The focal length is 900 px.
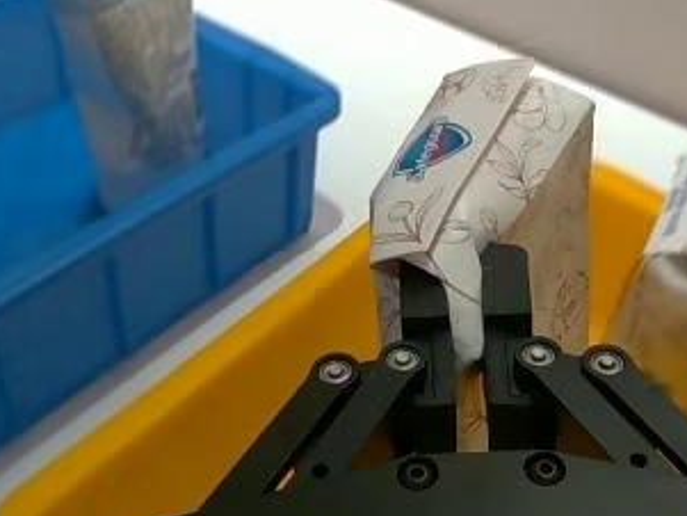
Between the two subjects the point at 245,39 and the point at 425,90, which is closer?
the point at 245,39

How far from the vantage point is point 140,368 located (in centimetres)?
34.5

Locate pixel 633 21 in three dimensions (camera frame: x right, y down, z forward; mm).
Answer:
(146, -119, 434)

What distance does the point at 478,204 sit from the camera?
156 millimetres

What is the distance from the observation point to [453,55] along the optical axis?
0.50 meters

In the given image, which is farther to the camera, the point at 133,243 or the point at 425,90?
the point at 425,90

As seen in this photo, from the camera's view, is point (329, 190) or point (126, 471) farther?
point (329, 190)

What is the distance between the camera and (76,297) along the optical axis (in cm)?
30.6

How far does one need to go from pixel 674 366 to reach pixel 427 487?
162 mm

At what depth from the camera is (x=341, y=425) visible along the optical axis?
0.455 feet

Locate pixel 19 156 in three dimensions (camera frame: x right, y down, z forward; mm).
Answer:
(-150, -48, 430)

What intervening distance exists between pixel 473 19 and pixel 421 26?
0.108ft

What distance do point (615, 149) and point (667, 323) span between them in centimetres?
21.4

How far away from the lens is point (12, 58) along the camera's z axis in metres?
0.43

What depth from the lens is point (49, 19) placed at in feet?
1.42

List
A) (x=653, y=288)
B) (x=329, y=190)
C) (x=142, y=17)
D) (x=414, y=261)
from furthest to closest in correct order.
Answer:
(x=329, y=190) → (x=142, y=17) → (x=653, y=288) → (x=414, y=261)

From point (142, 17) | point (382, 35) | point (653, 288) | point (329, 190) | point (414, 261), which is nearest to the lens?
point (414, 261)

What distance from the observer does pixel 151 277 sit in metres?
0.33

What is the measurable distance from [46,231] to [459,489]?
0.32 metres

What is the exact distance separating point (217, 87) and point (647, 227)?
0.611ft

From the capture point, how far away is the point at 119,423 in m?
0.25

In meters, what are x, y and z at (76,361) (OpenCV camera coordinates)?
(-0.092, 0.035, 0.324)
